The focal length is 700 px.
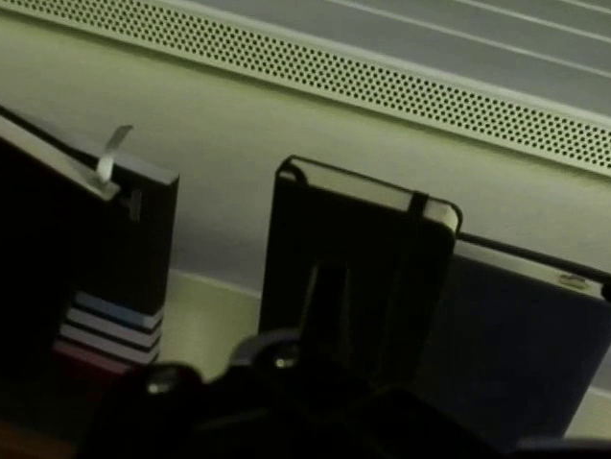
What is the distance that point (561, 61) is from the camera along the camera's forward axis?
472mm

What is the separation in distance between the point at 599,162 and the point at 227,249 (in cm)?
24.6

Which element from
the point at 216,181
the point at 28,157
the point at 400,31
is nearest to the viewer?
the point at 28,157

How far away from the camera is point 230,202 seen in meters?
0.39

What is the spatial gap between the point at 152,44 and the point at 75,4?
0.178 ft

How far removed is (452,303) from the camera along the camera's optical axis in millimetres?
276

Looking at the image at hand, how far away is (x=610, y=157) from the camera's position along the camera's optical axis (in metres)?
0.43

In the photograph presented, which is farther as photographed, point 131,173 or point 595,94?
point 595,94

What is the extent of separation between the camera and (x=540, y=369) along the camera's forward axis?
0.921ft

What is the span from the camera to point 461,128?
451 mm

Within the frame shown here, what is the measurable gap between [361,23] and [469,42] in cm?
7.6

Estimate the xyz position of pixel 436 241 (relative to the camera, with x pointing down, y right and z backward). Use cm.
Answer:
(0.4, 4.6, -24.1)

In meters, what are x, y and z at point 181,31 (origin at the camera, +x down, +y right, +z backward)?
(-0.129, -0.079, -0.472)

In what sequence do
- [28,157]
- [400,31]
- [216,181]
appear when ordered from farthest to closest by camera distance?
[400,31] → [216,181] → [28,157]

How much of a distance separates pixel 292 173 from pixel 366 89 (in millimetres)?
222

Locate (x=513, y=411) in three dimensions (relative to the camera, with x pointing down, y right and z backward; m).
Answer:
(0.080, 0.091, -0.300)

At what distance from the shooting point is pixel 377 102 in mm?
459

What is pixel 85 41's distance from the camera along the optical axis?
50.1 cm

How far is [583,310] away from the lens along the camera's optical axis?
258 mm

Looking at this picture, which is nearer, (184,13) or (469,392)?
(469,392)

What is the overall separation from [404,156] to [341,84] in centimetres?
6.2

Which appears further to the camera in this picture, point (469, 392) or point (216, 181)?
point (216, 181)
